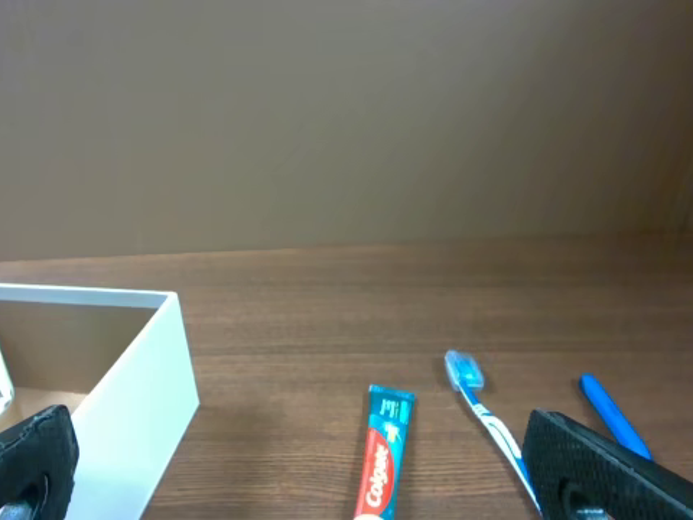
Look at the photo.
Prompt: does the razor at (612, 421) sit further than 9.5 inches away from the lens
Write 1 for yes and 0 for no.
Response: 1

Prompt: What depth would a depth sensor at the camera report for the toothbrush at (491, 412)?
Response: 14.0 inches or so.

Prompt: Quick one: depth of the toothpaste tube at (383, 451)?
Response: Looks like 11.8 inches.

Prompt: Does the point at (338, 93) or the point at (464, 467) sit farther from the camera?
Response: I'd go with the point at (338, 93).

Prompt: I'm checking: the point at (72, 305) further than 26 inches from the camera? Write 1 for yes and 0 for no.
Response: 0

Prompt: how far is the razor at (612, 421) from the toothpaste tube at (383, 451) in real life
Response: Roughly 6.5 inches in a straight line.

